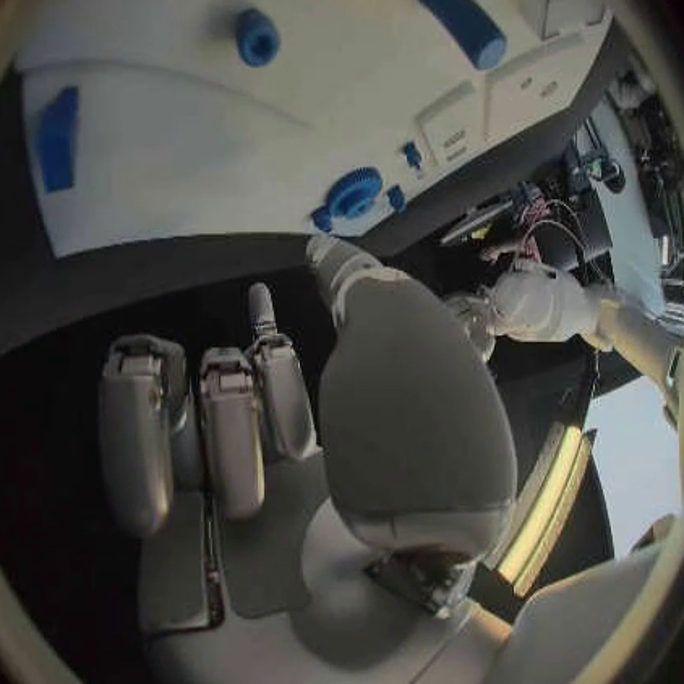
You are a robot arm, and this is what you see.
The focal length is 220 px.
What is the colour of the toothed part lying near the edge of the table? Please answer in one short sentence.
The toothed part is blue.
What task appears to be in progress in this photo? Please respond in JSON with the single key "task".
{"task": "handling or assembling plastic parts on a table with a robotic hand"}
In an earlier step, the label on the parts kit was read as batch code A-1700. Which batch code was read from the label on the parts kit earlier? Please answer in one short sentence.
The batch code read from the label was A-1700.
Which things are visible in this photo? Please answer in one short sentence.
The photo shows a robotic hand, a table with several plastic parts including a toothed gear, another robotic arm, and some cables.
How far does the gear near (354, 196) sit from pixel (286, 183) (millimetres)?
72 millimetres.
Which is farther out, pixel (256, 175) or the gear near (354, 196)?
The gear near (354, 196).
